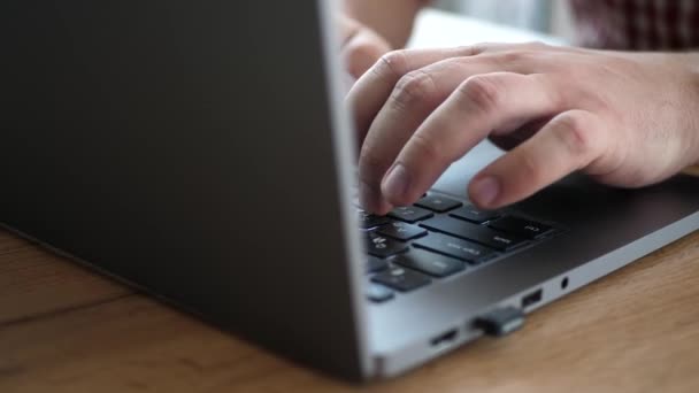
How much does the black keyboard key @ column 474, row 232 measure along its longest side?
=> 4.5 cm
Tell me how far into the scene the black keyboard key @ column 474, row 232 sits, measured from the camera.
=> 59.9 cm
